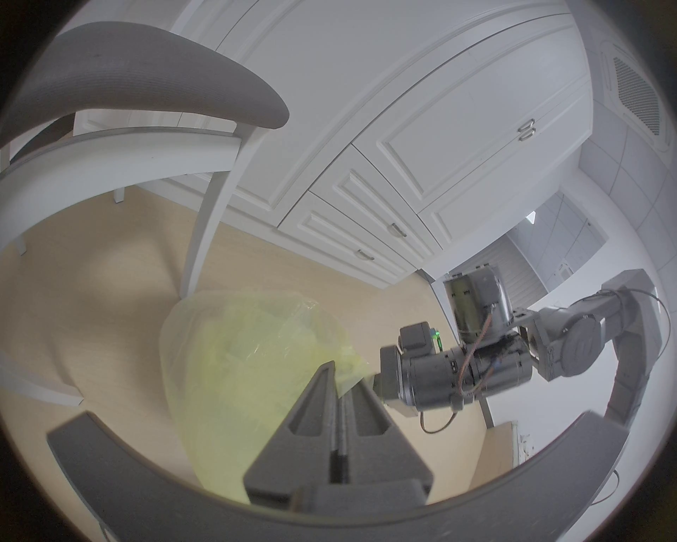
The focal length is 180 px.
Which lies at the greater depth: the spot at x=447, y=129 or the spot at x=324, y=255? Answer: the spot at x=324, y=255
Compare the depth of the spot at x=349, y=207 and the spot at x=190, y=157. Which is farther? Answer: the spot at x=349, y=207
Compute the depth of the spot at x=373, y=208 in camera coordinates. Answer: ~62.2 centimetres
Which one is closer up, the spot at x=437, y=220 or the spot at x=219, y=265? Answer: the spot at x=219, y=265
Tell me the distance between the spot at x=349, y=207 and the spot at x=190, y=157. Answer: ~52.8 centimetres
